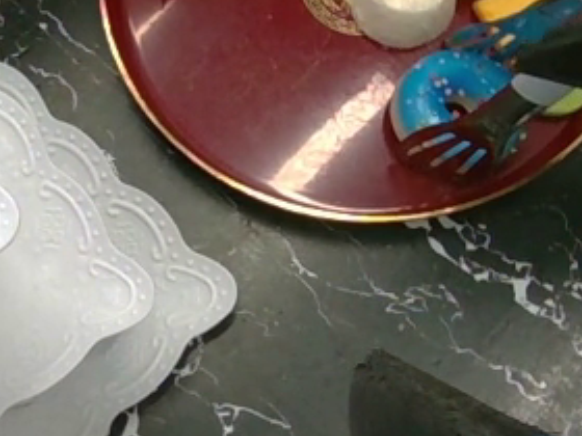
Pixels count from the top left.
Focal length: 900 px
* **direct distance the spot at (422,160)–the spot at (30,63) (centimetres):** 23.3
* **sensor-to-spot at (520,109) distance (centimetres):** 45.8
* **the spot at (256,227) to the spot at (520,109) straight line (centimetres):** 14.8
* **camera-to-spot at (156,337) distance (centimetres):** 47.6
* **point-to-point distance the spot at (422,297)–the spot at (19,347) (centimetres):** 24.0
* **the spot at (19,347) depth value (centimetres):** 34.8
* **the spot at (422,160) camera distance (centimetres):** 50.9
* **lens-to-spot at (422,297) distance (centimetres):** 51.0
